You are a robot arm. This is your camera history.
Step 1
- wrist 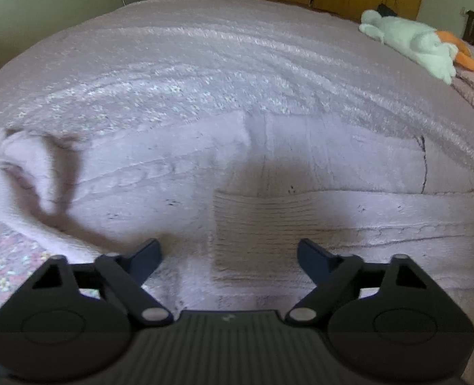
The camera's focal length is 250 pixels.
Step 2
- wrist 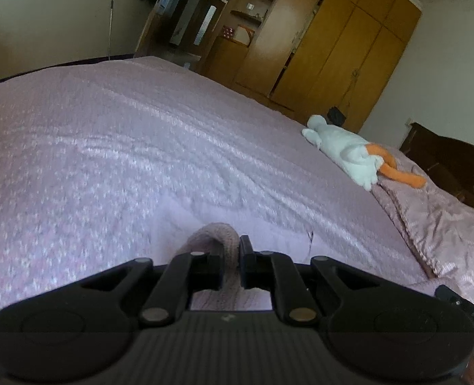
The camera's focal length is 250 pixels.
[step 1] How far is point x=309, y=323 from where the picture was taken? Around 5.9 centimeters
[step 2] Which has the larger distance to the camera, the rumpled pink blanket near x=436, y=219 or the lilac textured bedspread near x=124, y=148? The rumpled pink blanket
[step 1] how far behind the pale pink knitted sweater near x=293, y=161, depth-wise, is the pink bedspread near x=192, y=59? Around 12.5 centimeters
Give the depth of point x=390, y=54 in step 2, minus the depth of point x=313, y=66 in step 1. 188.8 centimeters
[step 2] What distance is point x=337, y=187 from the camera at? Around 90.8 centimeters
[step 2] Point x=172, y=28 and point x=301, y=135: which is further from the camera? Point x=172, y=28
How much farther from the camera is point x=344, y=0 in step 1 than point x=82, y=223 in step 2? 153.0 centimeters
